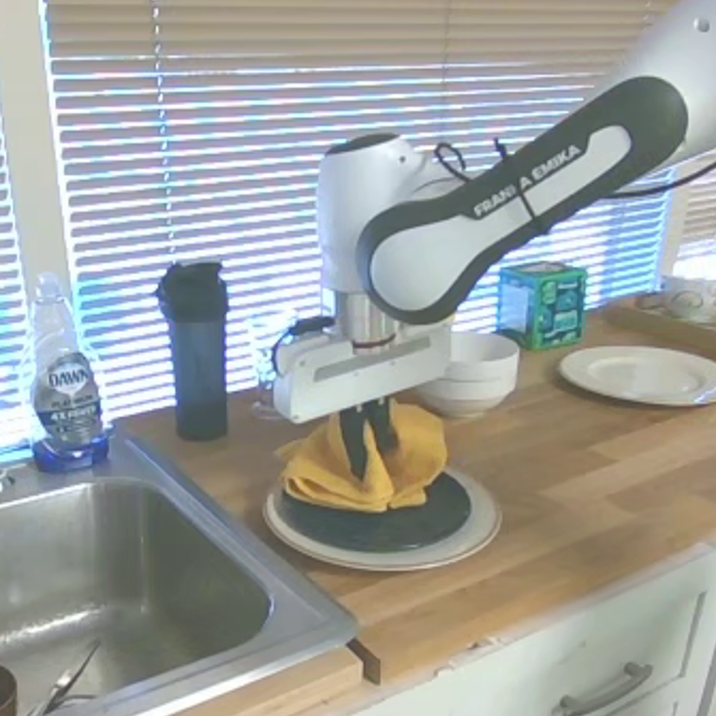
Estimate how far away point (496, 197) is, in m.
0.622
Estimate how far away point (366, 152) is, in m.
0.733
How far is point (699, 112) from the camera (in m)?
0.573
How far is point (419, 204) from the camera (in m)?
0.655
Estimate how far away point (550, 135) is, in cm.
59.7
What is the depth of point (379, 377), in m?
0.865
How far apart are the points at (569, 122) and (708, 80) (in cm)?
8.9
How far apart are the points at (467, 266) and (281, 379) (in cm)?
23.6
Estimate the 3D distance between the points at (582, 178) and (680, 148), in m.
0.066
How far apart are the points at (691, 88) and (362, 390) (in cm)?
38.8
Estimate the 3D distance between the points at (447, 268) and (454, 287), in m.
0.017
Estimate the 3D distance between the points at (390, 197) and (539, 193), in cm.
16.7
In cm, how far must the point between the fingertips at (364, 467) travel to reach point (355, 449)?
2.9
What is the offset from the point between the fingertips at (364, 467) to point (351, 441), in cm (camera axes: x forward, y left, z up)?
-1.9, 1.7, 2.8
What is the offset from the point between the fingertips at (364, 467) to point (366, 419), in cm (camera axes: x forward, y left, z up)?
-4.3, 0.4, 5.0
